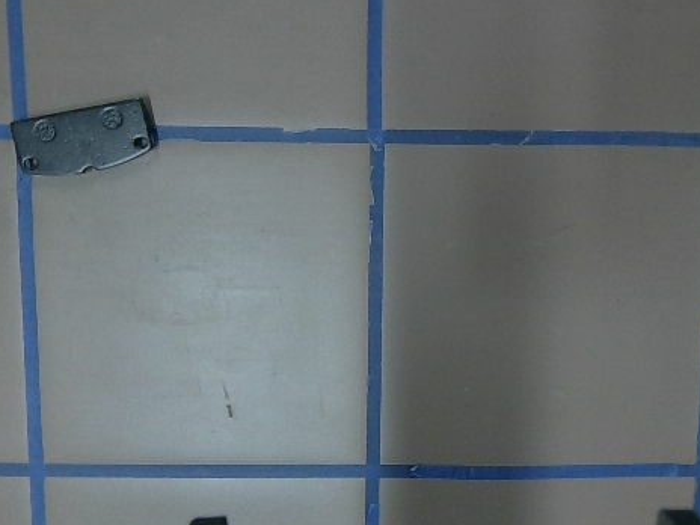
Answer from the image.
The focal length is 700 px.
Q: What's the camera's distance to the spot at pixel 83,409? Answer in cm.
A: Approximately 50.3 cm.
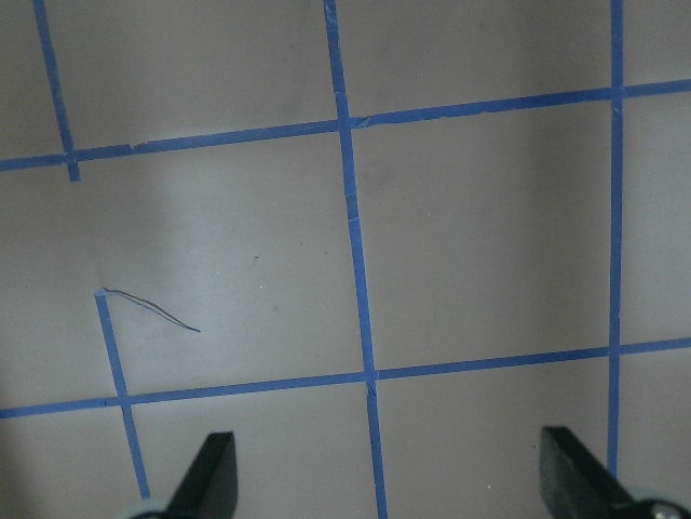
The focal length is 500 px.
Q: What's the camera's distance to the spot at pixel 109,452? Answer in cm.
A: Approximately 51.3 cm.
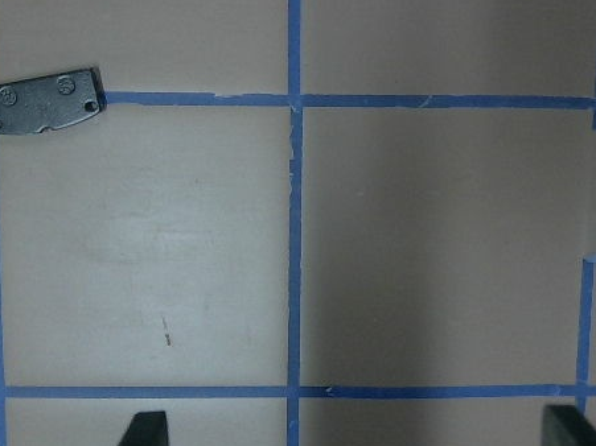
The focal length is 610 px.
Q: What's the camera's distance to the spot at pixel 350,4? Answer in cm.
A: Approximately 46.8 cm.
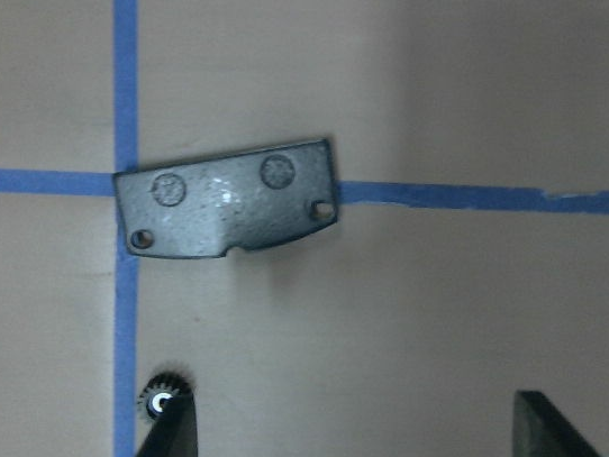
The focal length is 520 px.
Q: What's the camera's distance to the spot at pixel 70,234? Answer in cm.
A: Approximately 22.5 cm.
